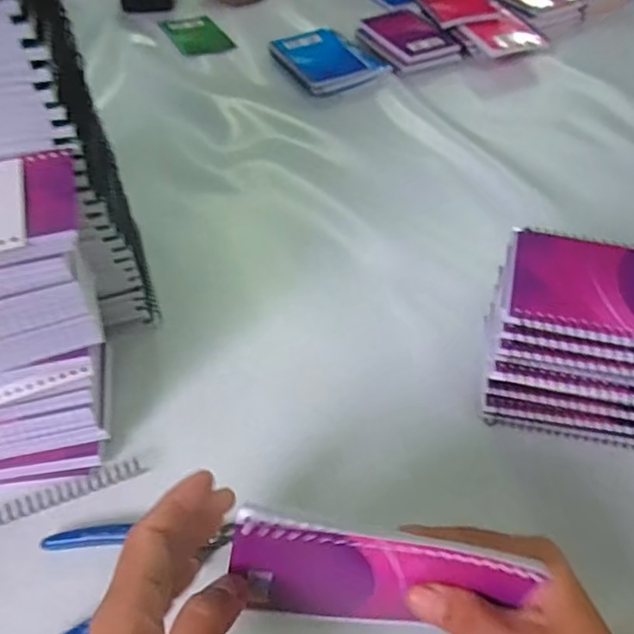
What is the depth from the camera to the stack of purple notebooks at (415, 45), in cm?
78.1
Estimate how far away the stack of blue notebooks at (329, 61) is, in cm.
74.8
